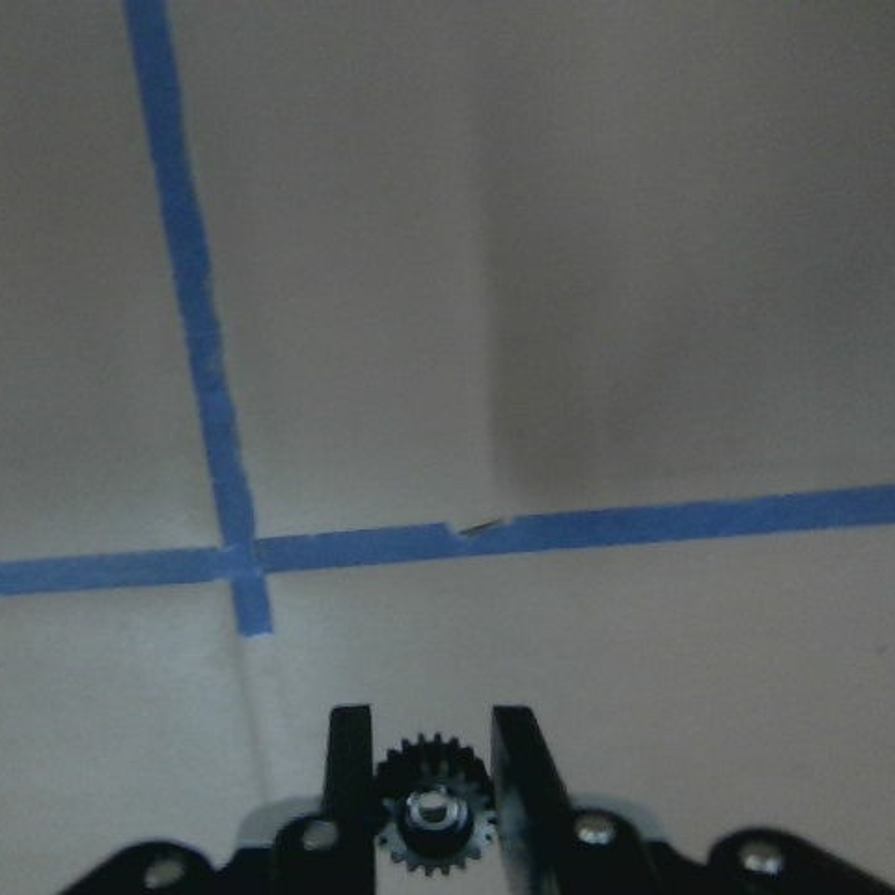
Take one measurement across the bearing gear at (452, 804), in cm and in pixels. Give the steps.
True size ≈ 1.5 cm
Edge pixels: (385, 806), (491, 803)
Size in the image = √((491 - 385)² + (806 - 803)²) = 106 px
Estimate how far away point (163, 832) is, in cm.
25.5
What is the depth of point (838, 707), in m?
0.223
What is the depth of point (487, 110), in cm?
19.6
